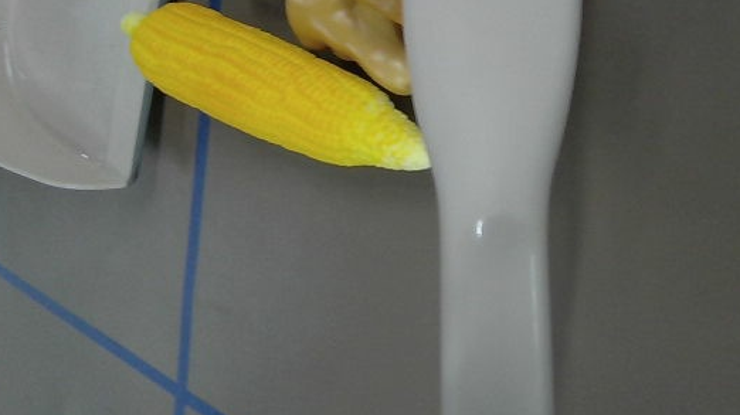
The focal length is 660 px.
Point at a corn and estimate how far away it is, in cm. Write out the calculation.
Location: (250, 80)
Endpoints: (256, 137), (296, 47)
Apparent span = √((296 - 256)² + (137 - 47)²) = 98 px
Actual span ≈ 4.6 cm
Distance from the camera = focal length · actual span / apparent span = 660 · 4.6 / 98 = 31.0 cm
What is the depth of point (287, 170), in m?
0.35
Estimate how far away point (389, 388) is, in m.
0.33
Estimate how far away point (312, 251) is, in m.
0.35
